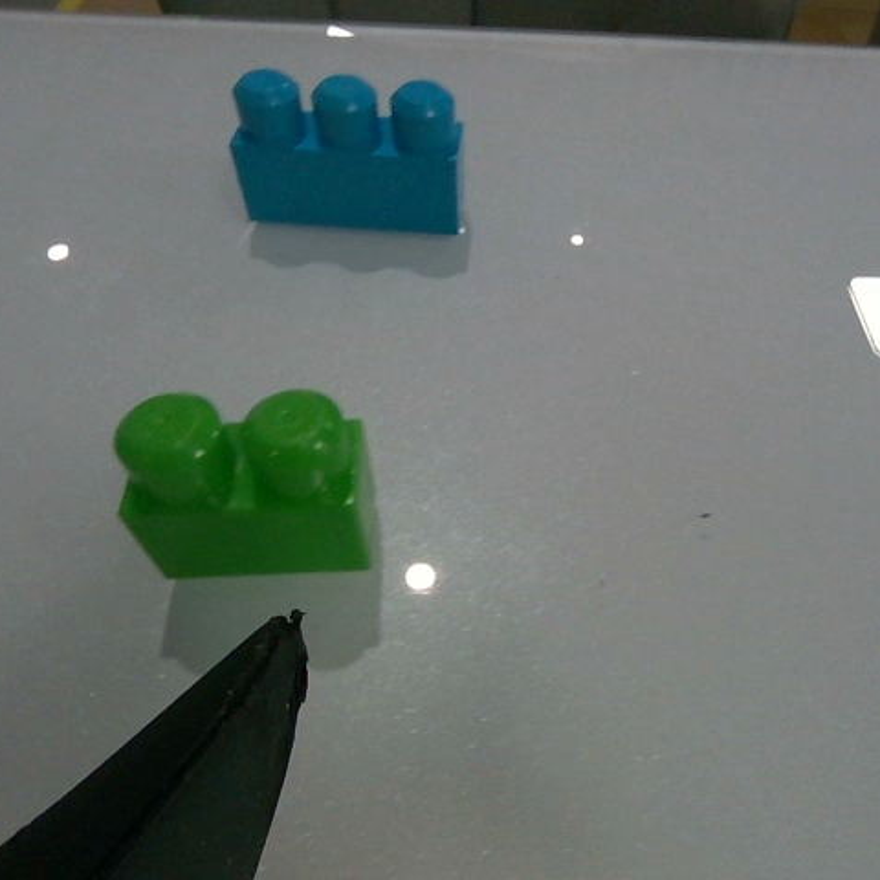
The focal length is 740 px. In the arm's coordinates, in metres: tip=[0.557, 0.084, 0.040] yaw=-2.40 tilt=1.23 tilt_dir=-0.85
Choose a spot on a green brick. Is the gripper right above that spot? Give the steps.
Green brick: at (250, 484)
Where the gripper would land: (505, 824)
Error right in the image ≈ -0.075 m
Error up in the image ≈ 0.071 m
Image right, in the arm's axes = (cos(yaw), sin(yaw)) = (cos(-2.40), sin(-2.40)) = (-0.737, -0.675)
Image up, in the arm's axes = (-sin(yaw), cos(yaw)) = (0.675, -0.737)
Move = error right · image right + error up · image up = -0.075 · (-0.737, -0.675) + 0.071 · (0.675, -0.737) = (0.103, -0.002) m
Target = tip + move = (0.557, 0.084) + (0.103, -0.002) = (0.660, 0.082) m
Length of the move = √(0.103² + (-0.002)²) = 0.103 m
Lined up (within 0.02 m)? 0.103 ≥ 0.02, so no
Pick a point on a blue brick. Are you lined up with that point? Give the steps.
Blue brick: at (347, 154)
Where the gripper would land: (505, 824)
Error right in the image ≈ -0.075 m
Error up in the image ≈ 0.242 m
Image right, in the arm's axes = (cos(yaw), sin(yaw)) = (cos(-2.40), sin(-2.40)) = (-0.737, -0.675)
Image up, in the arm's axes = (-sin(yaw), cos(yaw)) = (0.675, -0.737)
Move = error right · image right + error up · image up = -0.075 · (-0.737, -0.675) + 0.242 · (0.675, -0.737) = (0.219, -0.128) m
Target = tip + move = (0.557, 0.084) + (0.219, -0.128) = (0.776, -0.044) m
Length of the move = √(0.219² + (-0.128)²) = 0.254 m
Lined up (within 0.02 m)? 0.254 ≥ 0.02, so no
